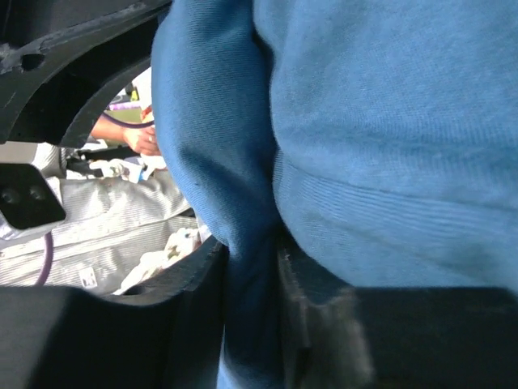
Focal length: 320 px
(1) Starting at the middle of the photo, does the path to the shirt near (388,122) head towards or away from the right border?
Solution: towards
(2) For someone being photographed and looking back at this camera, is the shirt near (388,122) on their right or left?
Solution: left
